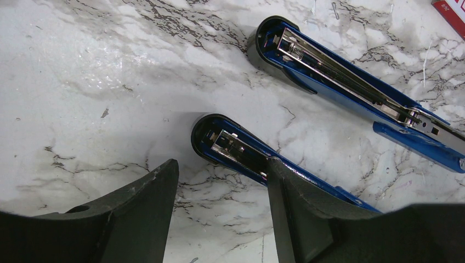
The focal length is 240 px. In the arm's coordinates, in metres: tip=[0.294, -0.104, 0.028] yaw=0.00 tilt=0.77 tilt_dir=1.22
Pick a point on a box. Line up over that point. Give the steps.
Box: pixel (454, 16)
Spot straight below the gripper: (223, 164)
Offset right in the picture ≈ 0.211 m
Offset up in the picture ≈ 0.109 m
Picture right, in the arm's axes = (cos(yaw), sin(yaw)) = (cos(0.00), sin(0.00)) = (1.000, 0.000)
Picture up, in the arm's axes = (-sin(yaw), cos(yaw)) = (0.000, 1.000)
Move = offset right × picture right + offset up × picture up = 0.211 × (1.000, 0.000) + 0.109 × (0.000, 1.000) = (0.211, 0.109) m
Target = tip + move = (0.294, -0.104) + (0.211, 0.109) = (0.505, 0.005) m
Distance to move = √(0.211² + 0.109²) = 0.237 m
Lined up to begin with (within 0.02 m)? 0.237 ≥ 0.02, so no
